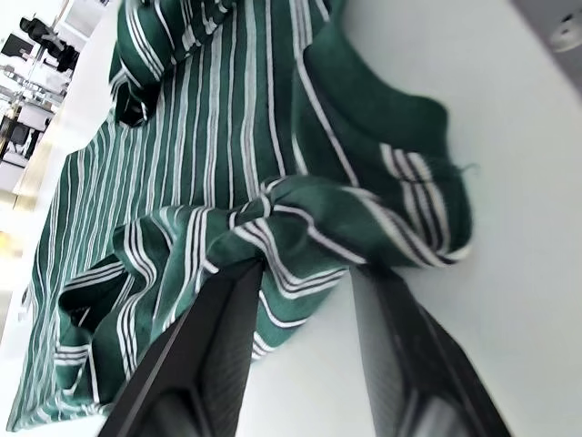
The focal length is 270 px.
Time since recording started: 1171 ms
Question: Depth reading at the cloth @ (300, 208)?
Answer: 3.6 inches

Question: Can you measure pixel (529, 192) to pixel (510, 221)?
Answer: 0.4 inches

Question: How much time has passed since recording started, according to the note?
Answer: 1171 ms

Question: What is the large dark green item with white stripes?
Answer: It is a piece of striped fabric, possibly a garment.

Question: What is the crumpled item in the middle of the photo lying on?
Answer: A white table-like surface

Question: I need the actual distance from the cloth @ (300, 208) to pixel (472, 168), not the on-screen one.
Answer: 2.2 inches

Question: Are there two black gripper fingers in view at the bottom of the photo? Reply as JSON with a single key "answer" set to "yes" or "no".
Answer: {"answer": "yes"}

